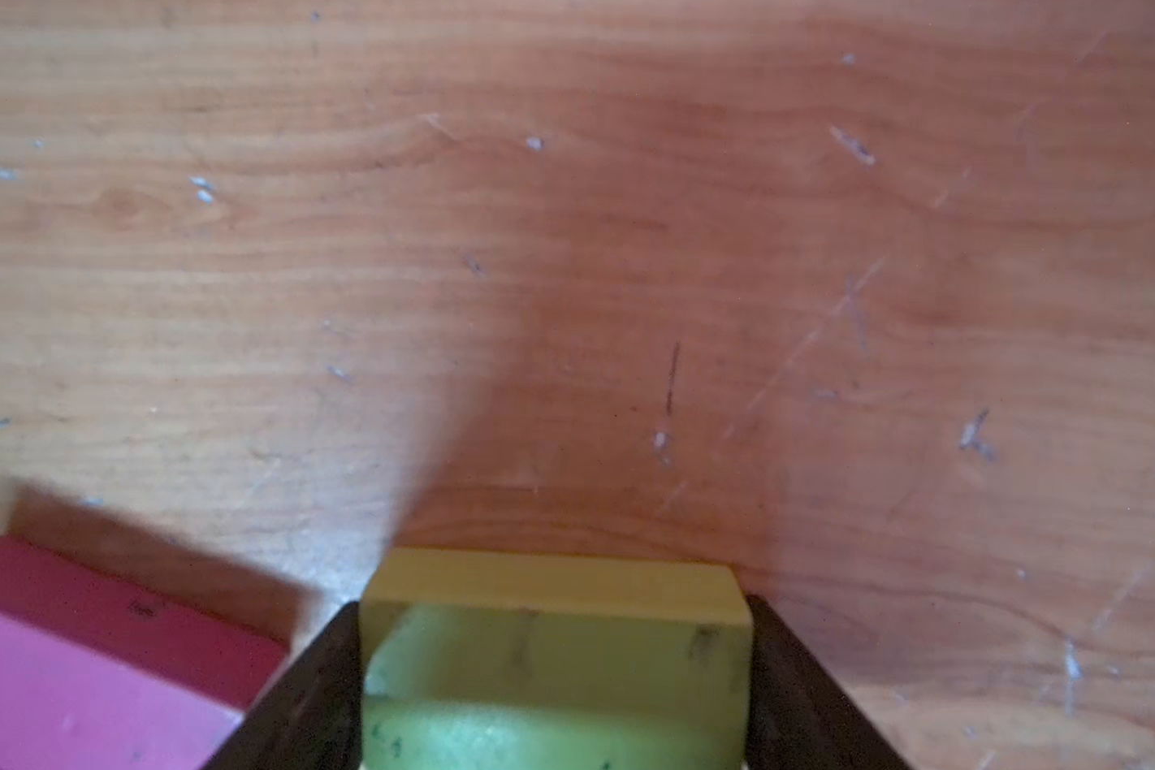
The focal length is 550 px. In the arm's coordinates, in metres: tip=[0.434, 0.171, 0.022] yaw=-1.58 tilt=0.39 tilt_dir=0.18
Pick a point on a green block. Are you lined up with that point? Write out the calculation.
Green block: at (551, 736)
Going straight down, the gripper lands at: (560, 634)
Offset right in the picture ≈ 0.000 m
Offset up in the picture ≈ -0.006 m
Picture right, in the arm's axes = (cos(yaw), sin(yaw)) = (cos(-1.58), sin(-1.58)) = (-0.009, -1.000)
Picture up, in the arm's axes = (-sin(yaw), cos(yaw)) = (1.000, -0.009)
Move = offset right × picture right + offset up × picture up = 0.000 × (-0.009, -1.000) + (-0.006) × (1.000, -0.009) = (-0.006, 0.000) m
Target = tip + move = (0.434, 0.171) + (-0.006, 0.000) = (0.428, 0.171) m
Length of the move = √((-0.006)² + 0.000²) = 0.006 m
Lined up (within 0.02 m)? 0.006 < 0.02, so yes
